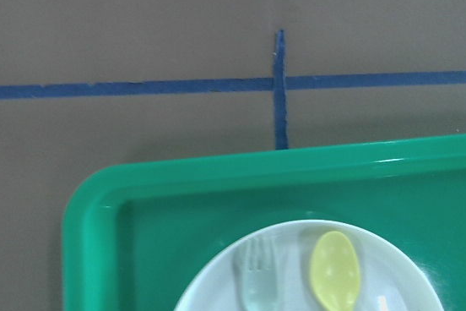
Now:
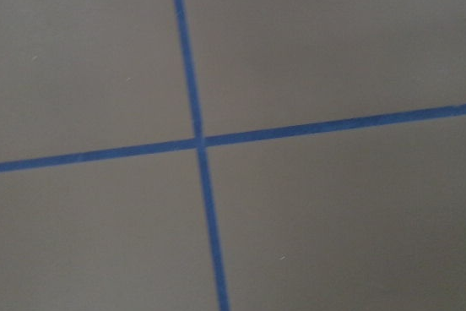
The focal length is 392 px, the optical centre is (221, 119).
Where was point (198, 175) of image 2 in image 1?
out of view
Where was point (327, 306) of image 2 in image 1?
out of view
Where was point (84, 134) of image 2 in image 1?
out of view
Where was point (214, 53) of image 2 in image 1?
out of view
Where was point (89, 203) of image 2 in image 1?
out of view
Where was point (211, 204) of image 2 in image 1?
out of view
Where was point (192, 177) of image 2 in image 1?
out of view
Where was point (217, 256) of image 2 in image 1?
out of view
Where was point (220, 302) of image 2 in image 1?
out of view
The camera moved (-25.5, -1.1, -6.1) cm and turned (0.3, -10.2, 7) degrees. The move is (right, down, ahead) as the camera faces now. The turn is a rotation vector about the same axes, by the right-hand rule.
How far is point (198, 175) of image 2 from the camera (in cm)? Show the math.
Same point in image 1: out of view, so can't triangulate
Depth by eye ≈ 37.7 cm
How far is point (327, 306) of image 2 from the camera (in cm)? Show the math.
Same point in image 1: out of view, so can't triangulate
Depth by eye ≈ 35.2 cm
